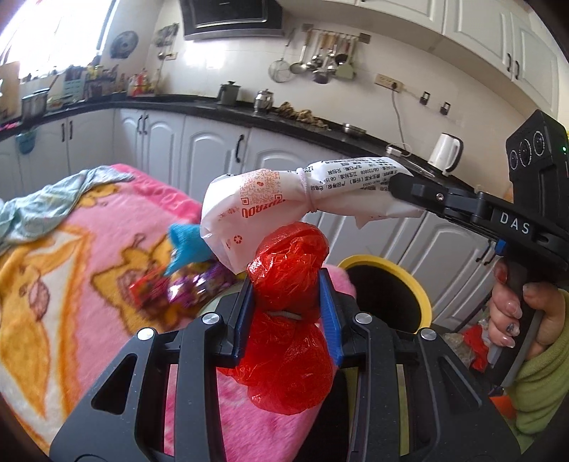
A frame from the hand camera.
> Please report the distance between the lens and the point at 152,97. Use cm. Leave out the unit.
104.2
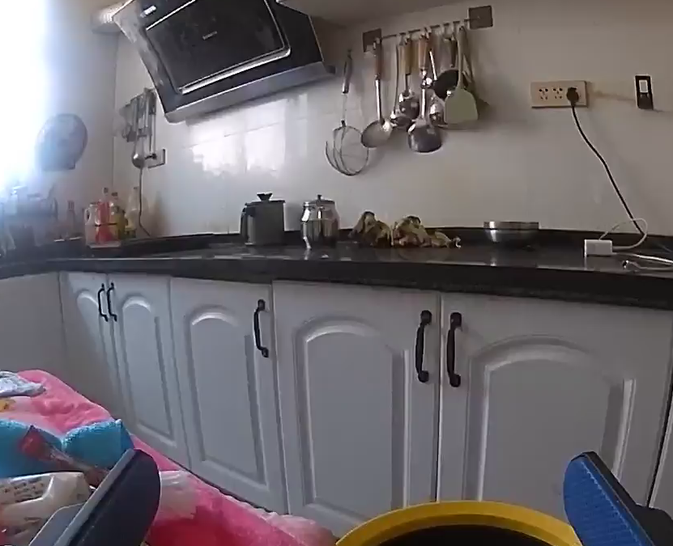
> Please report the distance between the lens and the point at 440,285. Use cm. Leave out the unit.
80.8
